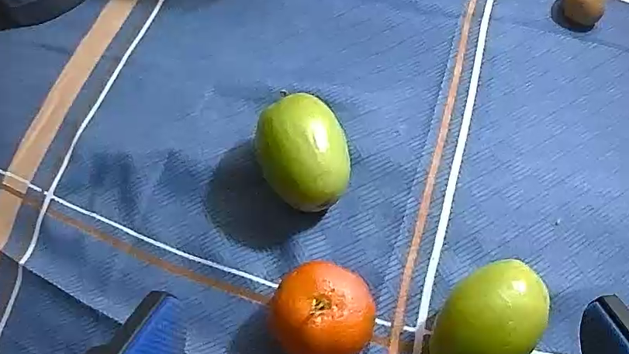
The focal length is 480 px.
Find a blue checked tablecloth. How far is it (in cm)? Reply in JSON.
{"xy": [603, 152], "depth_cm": 21.7}
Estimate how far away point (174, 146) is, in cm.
22.1
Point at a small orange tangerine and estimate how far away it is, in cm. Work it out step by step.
Pixel: (322, 311)
Opposite edges: (269, 308), (375, 321)
Apparent size = √((375 − 269)² + (321 − 308)²) = 107 px
Actual size ≈ 3.8 cm
Distance from the camera = focal length × actual size / apparent size = 480 × 3.8 / 107 = 17.0 cm
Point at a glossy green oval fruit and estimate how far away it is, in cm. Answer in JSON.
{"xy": [488, 322], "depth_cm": 15.4}
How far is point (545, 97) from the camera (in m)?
0.232
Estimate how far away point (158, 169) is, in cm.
21.6
